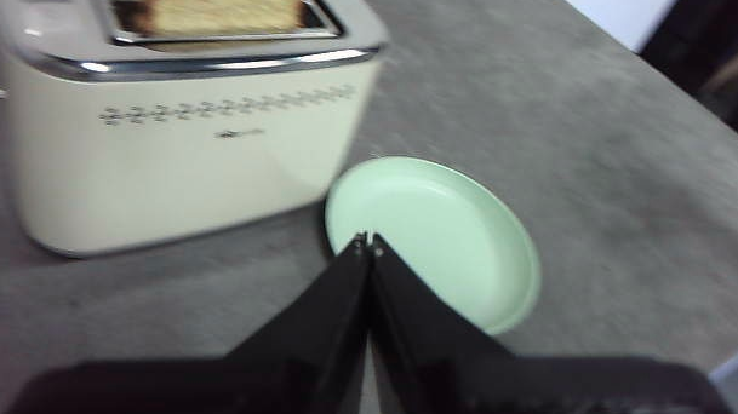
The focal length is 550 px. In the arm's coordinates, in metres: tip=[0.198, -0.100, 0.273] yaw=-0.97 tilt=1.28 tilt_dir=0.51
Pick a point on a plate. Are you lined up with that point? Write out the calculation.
Plate: pixel (451, 230)
Going straight down, the gripper lands: below the image
Error right in the image ≈ 0.161 m
Error up in the image ≈ 0.278 m
Image right, in the arm's axes = (cos(yaw), sin(yaw)) = (cos(-0.97), sin(-0.97)) = (0.565, -0.825)
Image up, in the arm's axes = (-sin(yaw), cos(yaw)) = (0.825, 0.565)
Move = error right × image right + error up × image up = 0.161 × (0.565, -0.825) + 0.278 × (0.825, 0.565) = (0.320, 0.024) m
Goal = tip + move = (0.198, -0.100) + (0.320, 0.024) = (0.518, -0.076) m
Length of the move = √(0.320² + 0.024²) = 0.321 m
Lined up (within 0.02 m)? 0.321 ≥ 0.02, so no
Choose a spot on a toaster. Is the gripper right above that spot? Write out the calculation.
Toaster: pixel (147, 139)
Going straight down, the gripper lands: below the image
Error right in the image ≈ -0.100 m
Error up in the image ≈ 0.184 m
Image right, in the arm's axes = (cos(yaw), sin(yaw)) = (cos(-0.97), sin(-0.97)) = (0.565, -0.825)
Image up, in the arm's axes = (-sin(yaw), cos(yaw)) = (0.825, 0.565)
Move = error right × image right + error up × image up = -0.100 × (0.565, -0.825) + 0.184 × (0.825, 0.565) = (0.095, 0.186) m
Goal = tip + move = (0.198, -0.100) + (0.095, 0.186) = (0.293, 0.086) m
Length of the move = √(0.095² + 0.186²) = 0.209 m
Lined up (within 0.02 m)? 0.209 ≥ 0.02, so no
